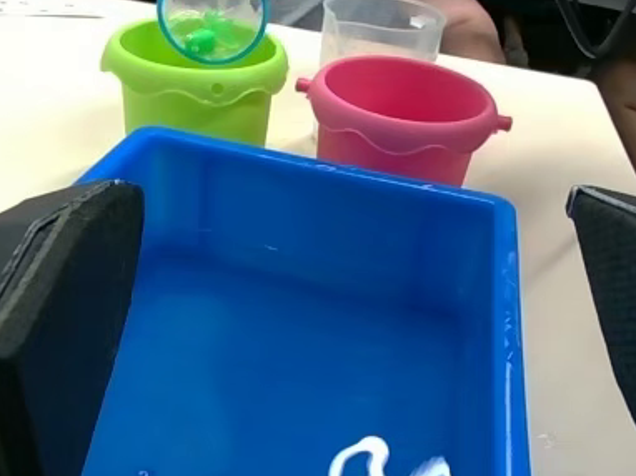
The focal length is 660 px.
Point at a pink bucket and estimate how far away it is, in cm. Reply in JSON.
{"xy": [368, 94], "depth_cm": 44.8}
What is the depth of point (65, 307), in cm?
6.7
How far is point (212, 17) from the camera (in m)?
0.452
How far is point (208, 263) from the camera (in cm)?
36.1
